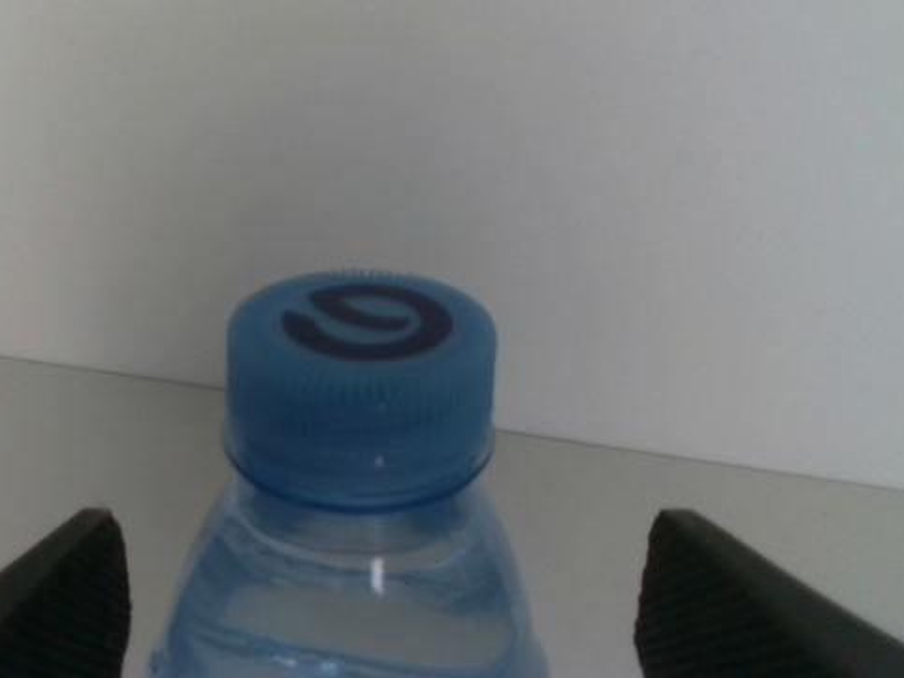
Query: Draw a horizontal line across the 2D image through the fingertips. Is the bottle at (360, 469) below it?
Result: no
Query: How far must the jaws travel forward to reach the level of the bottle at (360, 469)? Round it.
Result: ~0.20 m
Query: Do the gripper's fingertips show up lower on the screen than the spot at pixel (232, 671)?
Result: no
